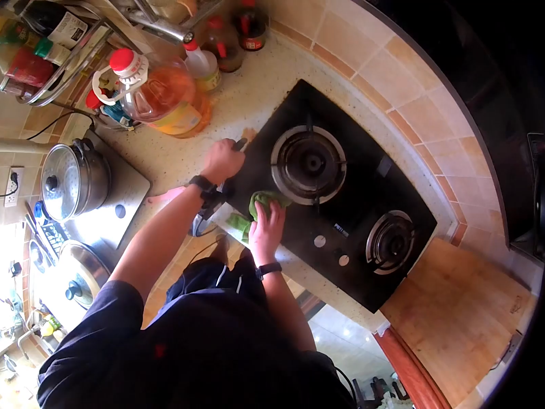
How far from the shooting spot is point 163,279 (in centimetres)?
130.5

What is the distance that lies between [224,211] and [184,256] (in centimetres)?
90.9

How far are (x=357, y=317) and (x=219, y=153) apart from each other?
74.3 cm

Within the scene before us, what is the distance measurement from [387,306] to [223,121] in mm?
872

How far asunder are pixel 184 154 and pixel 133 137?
0.19 m

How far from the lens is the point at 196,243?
1308 mm

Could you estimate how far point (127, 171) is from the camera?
48.9 cm

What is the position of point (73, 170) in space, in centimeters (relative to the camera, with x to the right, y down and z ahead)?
(-55.6, -10.0, 38.4)

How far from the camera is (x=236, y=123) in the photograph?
1.839ft

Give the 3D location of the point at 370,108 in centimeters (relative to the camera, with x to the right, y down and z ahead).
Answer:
(32.6, -29.6, 56.7)

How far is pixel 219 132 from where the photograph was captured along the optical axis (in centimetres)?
55.7

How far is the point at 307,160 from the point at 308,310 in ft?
4.11

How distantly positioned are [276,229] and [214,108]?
386 millimetres

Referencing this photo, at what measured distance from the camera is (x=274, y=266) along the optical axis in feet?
1.72

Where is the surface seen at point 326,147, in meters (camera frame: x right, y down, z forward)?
(0.151, -0.154, 0.548)

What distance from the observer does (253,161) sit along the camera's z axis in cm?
100.0

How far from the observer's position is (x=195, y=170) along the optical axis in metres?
0.57

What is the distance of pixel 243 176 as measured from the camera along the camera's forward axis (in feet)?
3.36
